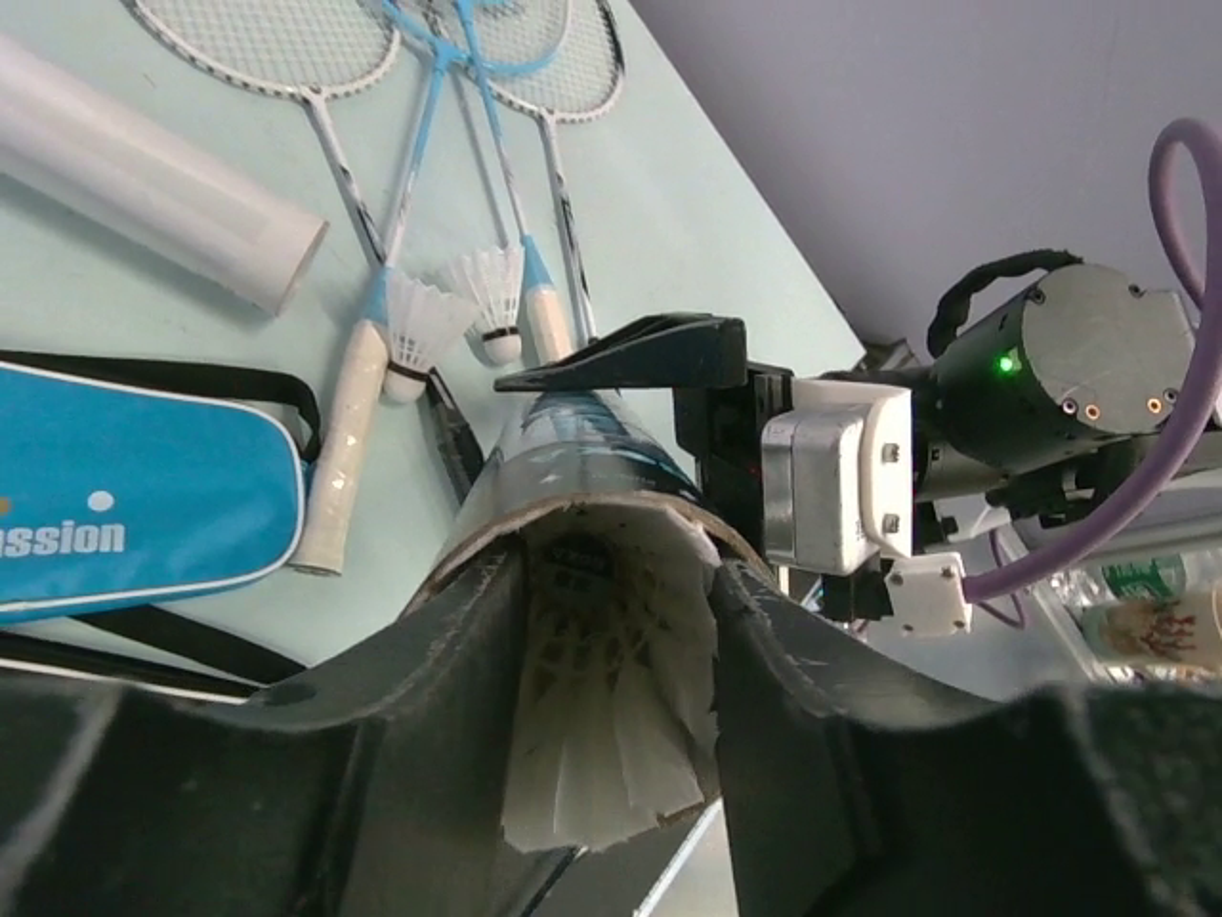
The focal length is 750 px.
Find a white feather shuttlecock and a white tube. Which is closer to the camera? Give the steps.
White feather shuttlecock: pixel (430, 319), depth ≈ 48.0 cm
White tube: pixel (73, 144), depth ≈ 37.9 cm
Depths: 37.9 < 48.0
Closer: white tube
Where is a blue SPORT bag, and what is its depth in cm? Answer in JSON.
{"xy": [149, 488], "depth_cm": 38.1}
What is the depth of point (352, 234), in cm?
50.8
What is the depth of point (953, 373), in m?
0.257
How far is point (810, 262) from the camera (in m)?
0.854
